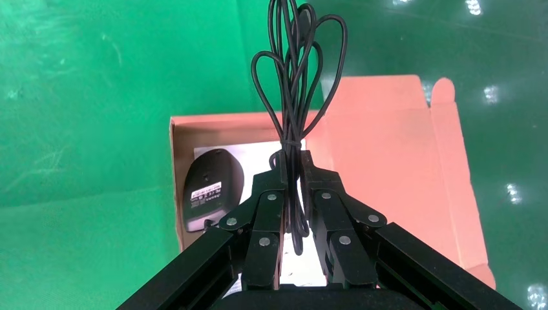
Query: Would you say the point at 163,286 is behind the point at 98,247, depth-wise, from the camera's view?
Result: no
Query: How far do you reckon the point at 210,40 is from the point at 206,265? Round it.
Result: 35 centimeters
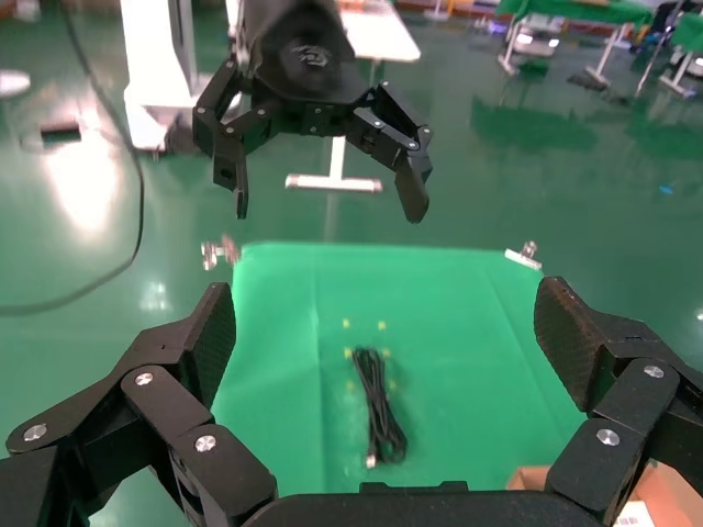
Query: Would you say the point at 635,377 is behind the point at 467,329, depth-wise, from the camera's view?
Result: no
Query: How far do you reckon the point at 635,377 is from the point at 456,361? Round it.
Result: 68 centimeters
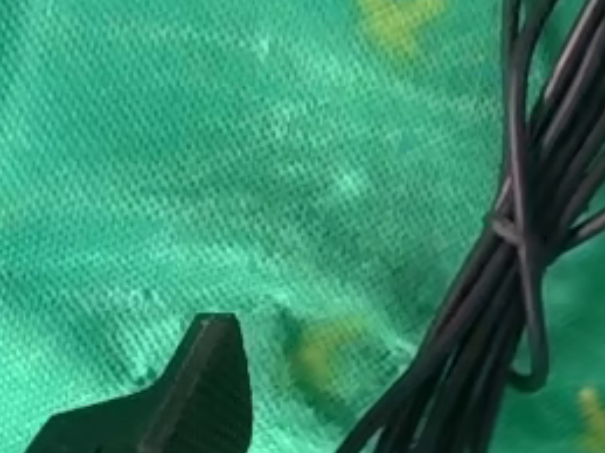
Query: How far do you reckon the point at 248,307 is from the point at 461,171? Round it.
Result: 5 centimeters
